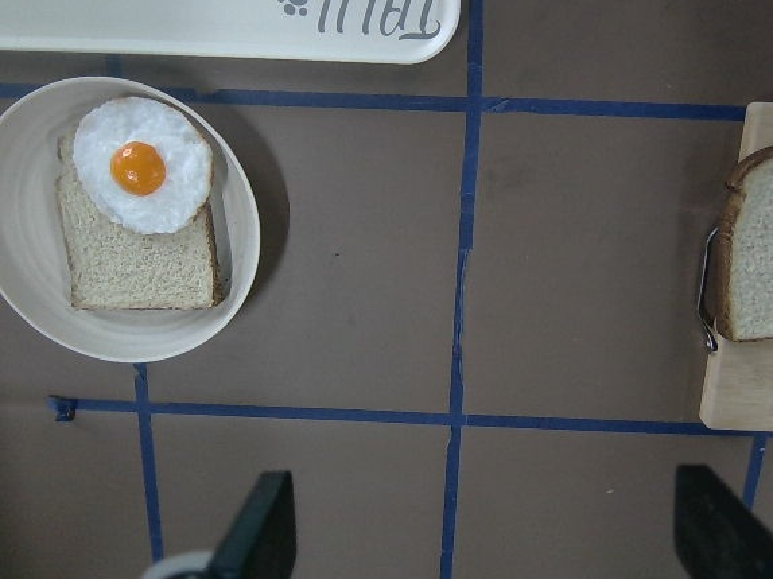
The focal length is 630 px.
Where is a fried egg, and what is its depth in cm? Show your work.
Location: (142, 158)
Edges: (90, 111), (194, 216)
Apparent size = sqrt((194 - 90)^2 + (216 - 111)^2) = 148 px
True size: about 9.4 cm
Distance from the camera = focal length * true size / apparent size = 630 * 9.4 / 148 = 40.0 cm
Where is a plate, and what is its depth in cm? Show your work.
Location: (34, 269)
Edges: (129, 81), (129, 361)
Apparent size = 361 - 81 = 280 px
True size: about 19.7 cm
Distance from the camera = focal length * true size / apparent size = 630 * 19.7 / 280 = 44.3 cm
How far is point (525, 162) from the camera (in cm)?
43.4
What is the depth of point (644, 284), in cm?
45.6
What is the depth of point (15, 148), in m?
0.424
